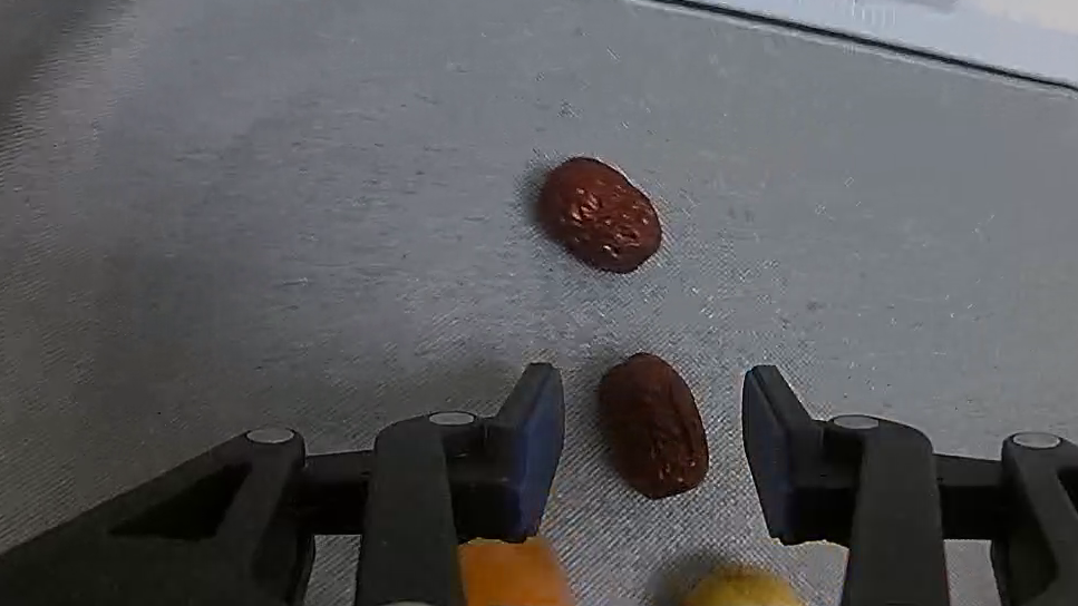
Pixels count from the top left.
> Is the orange fruit at x=511, y=572 a place that the grey cloth at x=1018, y=332 reaches by moving closer to the camera or farther from the camera?
Closer.
> Which horizontal direction does the yellow fruit at x=734, y=588 take toward the orange fruit at x=511, y=572 in this image, right or left?
Left.
> In the wrist camera image, does the red date need to be moved right or left to be at the grey cloth at x=1018, y=332?
Right.
